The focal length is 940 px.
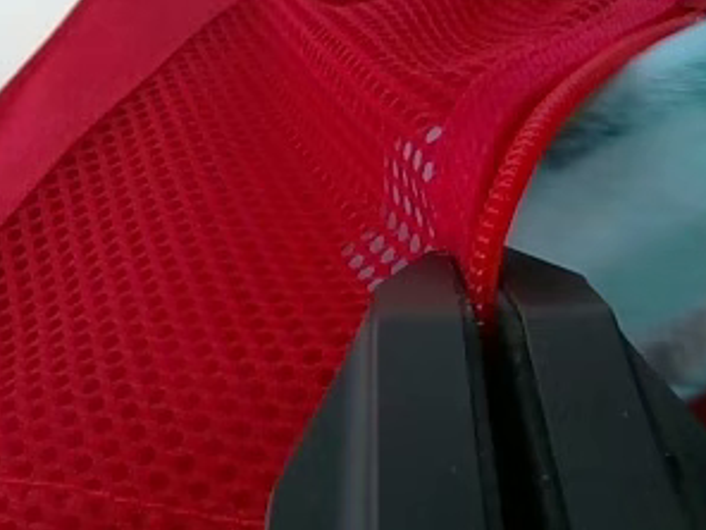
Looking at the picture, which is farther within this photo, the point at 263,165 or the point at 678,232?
the point at 263,165

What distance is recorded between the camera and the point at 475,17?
0.181m

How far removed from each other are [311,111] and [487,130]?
6.8 cm

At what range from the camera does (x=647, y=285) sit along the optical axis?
0.119 meters

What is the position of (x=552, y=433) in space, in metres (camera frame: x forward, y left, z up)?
(0.065, -0.014, -0.011)

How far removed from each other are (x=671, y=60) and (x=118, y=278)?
93 mm

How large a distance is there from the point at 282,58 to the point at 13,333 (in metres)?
0.072

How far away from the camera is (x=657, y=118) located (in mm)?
121

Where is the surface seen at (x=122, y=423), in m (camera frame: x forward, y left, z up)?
(0.131, 0.031, -0.021)

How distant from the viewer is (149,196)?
0.551ft

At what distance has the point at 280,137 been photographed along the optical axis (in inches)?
6.58

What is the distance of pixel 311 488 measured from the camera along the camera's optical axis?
6.5 centimetres

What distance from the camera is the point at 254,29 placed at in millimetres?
195

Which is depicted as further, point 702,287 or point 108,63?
point 108,63

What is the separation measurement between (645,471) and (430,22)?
0.134 m

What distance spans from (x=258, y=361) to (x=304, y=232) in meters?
0.024

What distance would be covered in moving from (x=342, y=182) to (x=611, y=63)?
4.6 cm

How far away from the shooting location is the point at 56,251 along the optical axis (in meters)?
0.167

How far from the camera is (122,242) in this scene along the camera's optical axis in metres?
0.161

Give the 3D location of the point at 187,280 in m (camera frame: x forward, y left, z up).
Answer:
(0.147, 0.025, -0.002)
